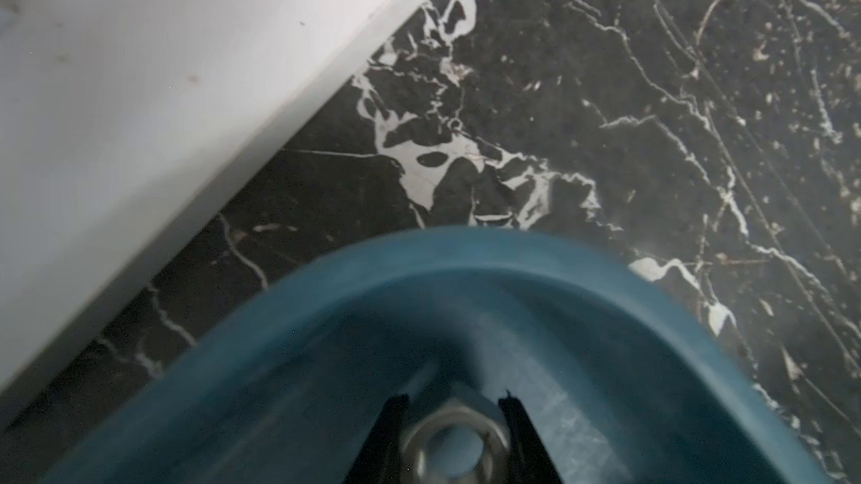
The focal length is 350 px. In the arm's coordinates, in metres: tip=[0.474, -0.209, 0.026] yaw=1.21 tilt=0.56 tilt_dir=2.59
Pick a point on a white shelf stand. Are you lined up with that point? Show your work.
White shelf stand: at (132, 104)
Spot straight below the gripper: (457, 413)
Error right in the image ≈ -0.086 m
Error up in the image ≈ 0.079 m
Image right, in the arm's axes = (cos(yaw), sin(yaw)) = (cos(1.21), sin(1.21)) = (0.353, 0.936)
Image up, in the arm's axes = (-sin(yaw), cos(yaw)) = (-0.936, 0.353)
Move = error right * image right + error up * image up = -0.086 * (0.353, 0.936) + 0.079 * (-0.936, 0.353) = (-0.104, -0.053) m
Goal = tip + move = (0.474, -0.209) + (-0.104, -0.053) = (0.370, -0.262) m
Distance to move = sqrt((-0.104)^2 + (-0.053)^2) = 0.117 m
Lined up (within 0.02 m)? 0.117 >= 0.02, so no
